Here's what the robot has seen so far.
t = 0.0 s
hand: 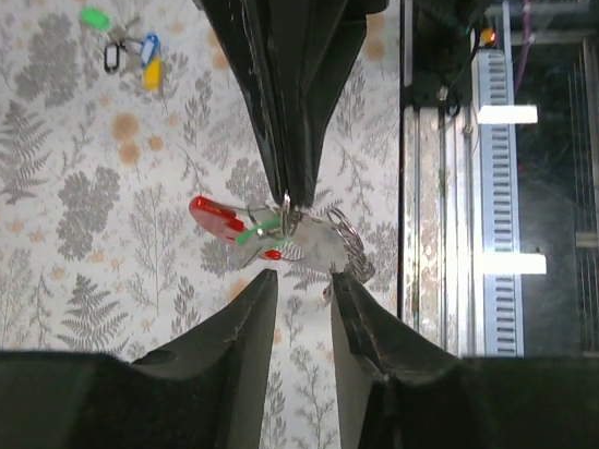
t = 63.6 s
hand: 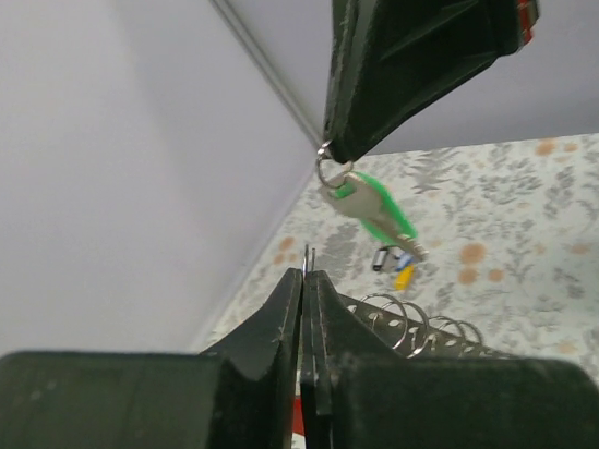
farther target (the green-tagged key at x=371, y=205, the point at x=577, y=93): The point at x=577, y=93.
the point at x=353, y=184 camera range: 6.0 in.
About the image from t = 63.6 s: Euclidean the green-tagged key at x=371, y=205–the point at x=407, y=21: 2.7 in.
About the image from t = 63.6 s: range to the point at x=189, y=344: 33.8 in.
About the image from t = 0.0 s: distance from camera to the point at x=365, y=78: 21.2 in.
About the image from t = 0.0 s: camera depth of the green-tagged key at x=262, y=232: 6.3 in.
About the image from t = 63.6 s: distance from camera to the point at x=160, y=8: 31.3 in.
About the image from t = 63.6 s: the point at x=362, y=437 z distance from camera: 1.2 in.
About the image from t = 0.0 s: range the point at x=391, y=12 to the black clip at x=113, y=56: 15.3 in.
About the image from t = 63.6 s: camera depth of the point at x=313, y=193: 38.6 in.
